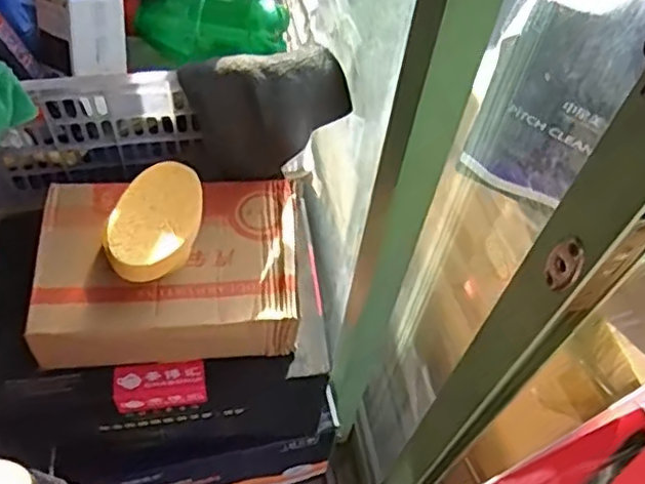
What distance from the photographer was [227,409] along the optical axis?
849 millimetres

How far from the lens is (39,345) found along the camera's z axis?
724 mm

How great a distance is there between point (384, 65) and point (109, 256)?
350 millimetres

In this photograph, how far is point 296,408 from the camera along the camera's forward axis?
0.888 m

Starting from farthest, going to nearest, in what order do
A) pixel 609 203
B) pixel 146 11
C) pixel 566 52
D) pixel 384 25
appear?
1. pixel 146 11
2. pixel 566 52
3. pixel 384 25
4. pixel 609 203

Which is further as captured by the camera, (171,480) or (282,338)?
(171,480)

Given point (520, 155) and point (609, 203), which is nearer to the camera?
point (609, 203)

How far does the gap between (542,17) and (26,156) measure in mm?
626

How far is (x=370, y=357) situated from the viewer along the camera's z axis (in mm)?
915

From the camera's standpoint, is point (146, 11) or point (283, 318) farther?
point (146, 11)

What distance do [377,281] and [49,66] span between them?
0.491 m

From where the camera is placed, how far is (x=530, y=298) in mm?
473

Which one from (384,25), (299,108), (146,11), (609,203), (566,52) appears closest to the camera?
(609,203)

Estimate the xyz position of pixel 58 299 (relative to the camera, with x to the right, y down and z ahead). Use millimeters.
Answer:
(-288, 63, 731)

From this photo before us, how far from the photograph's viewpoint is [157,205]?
0.739 m

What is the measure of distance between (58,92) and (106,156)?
0.379 ft

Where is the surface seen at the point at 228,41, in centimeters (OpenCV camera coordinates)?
(-13.1, -27.9, 93.0)

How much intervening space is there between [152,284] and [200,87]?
0.759 ft

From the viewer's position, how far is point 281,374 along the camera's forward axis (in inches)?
31.51

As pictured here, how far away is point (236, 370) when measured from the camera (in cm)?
79.8

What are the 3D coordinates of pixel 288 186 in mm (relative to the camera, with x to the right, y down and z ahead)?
(-42, -69, 827)

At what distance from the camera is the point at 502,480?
40.3cm

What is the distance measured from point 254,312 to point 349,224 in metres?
0.315
